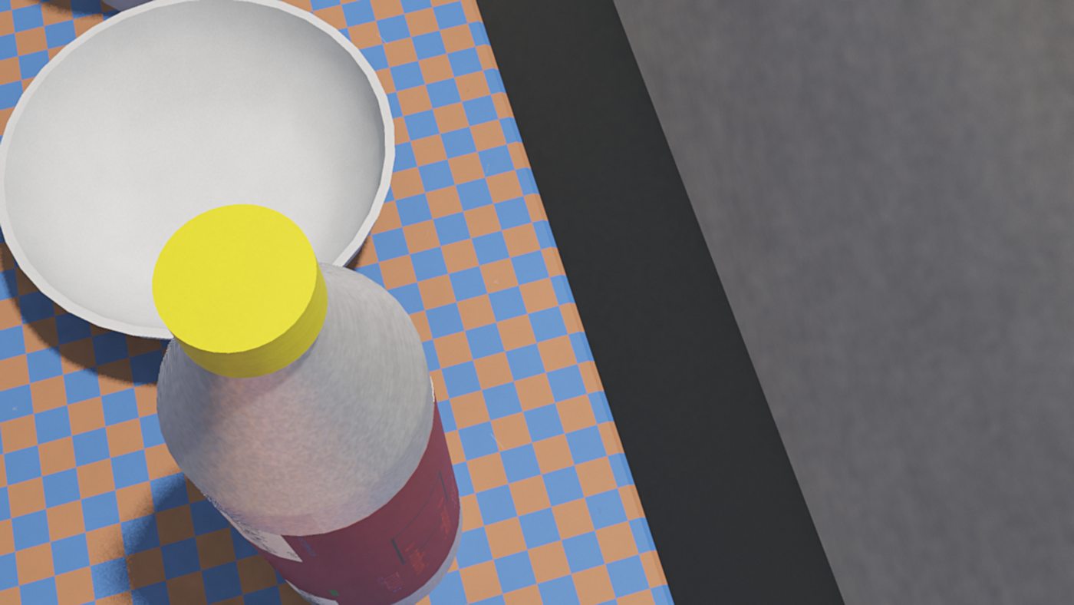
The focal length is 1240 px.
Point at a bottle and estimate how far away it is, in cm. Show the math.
Position in the image: (304, 410)
Endpoints: (165, 442), (430, 377)
Apparent size = sqrt((430 - 165)**2 + (442 - 377)**2) = 273 px
True size ~ 5.9 cm
Depth = focal length * true size / apparent size = 1240 * 5.9 / 273 = 26.8 cm
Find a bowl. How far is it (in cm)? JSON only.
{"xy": [187, 146], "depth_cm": 44.8}
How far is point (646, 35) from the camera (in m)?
1.13
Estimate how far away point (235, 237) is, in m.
0.23
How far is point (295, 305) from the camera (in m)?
0.22
